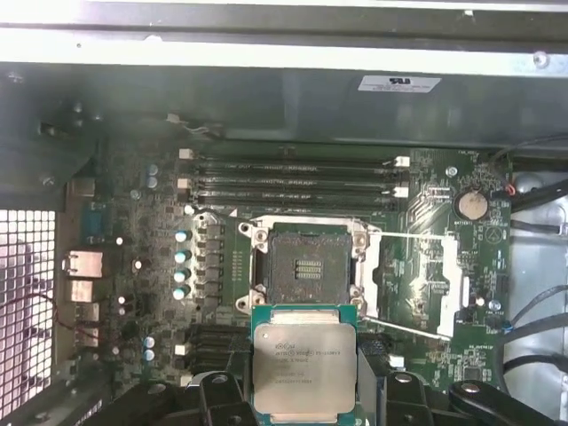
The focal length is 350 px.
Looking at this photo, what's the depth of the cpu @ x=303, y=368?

Roughly 14.2 centimetres.

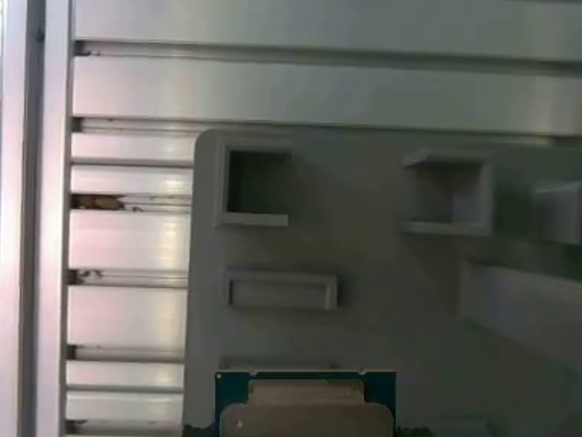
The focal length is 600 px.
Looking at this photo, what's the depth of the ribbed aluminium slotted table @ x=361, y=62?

Roughly 32.0 centimetres.

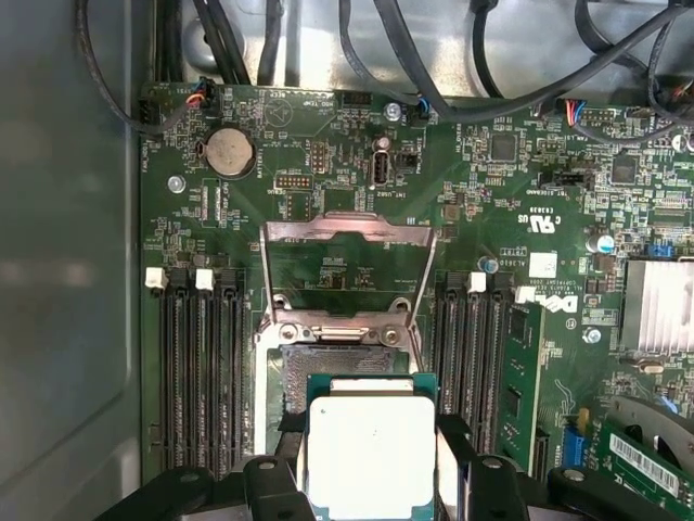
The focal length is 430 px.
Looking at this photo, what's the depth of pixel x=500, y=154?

Roughly 19.6 centimetres.

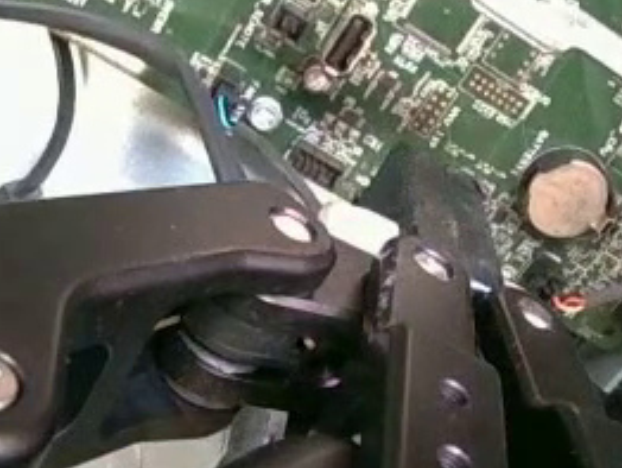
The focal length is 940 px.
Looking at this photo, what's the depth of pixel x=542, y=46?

Roughly 21.3 centimetres.

